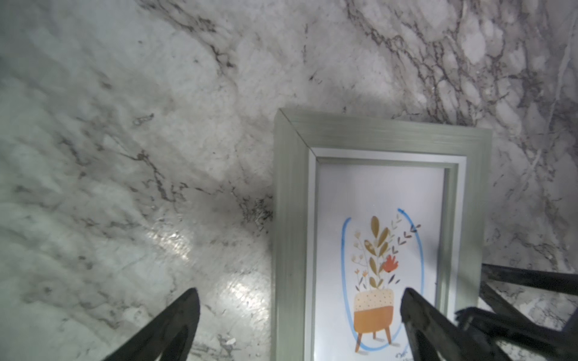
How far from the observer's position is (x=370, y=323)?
14.2 cm

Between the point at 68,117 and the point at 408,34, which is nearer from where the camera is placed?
the point at 68,117

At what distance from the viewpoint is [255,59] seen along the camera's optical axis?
0.378 feet

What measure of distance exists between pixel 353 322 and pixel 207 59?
0.588 ft

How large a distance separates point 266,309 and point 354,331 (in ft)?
0.21

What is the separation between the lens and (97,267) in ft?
0.35

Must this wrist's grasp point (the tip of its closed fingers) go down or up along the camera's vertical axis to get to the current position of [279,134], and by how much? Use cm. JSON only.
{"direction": "up", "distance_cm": 7.5}

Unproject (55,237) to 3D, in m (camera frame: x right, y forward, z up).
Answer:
(-0.121, 0.102, -0.026)

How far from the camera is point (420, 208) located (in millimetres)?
143

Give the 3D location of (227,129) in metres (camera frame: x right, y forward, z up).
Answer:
(-0.038, 0.116, 0.028)

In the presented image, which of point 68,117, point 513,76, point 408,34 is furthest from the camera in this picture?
point 513,76

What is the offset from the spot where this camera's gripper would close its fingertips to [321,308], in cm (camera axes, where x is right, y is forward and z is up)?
(1.8, 3.8, -2.7)

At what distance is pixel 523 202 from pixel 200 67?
0.869 ft

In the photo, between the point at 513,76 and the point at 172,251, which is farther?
the point at 513,76

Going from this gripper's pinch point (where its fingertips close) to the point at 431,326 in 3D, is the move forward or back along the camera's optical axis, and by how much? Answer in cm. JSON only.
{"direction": "back", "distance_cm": 2.8}

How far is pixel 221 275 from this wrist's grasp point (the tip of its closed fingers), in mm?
51

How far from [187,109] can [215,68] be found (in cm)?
2.6

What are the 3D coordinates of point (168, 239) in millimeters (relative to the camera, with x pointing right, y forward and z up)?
(-70, 113, -30)

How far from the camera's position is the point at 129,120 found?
4.14 inches

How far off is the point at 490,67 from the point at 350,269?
17.4 cm

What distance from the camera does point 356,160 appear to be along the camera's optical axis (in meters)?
0.13

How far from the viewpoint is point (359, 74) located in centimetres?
13.0

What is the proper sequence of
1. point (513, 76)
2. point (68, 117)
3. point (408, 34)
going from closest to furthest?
point (68, 117), point (408, 34), point (513, 76)

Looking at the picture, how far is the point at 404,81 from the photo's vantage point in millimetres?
137

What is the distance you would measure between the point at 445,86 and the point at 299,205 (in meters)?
0.13

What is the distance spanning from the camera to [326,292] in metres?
0.13

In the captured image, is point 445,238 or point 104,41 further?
point 445,238
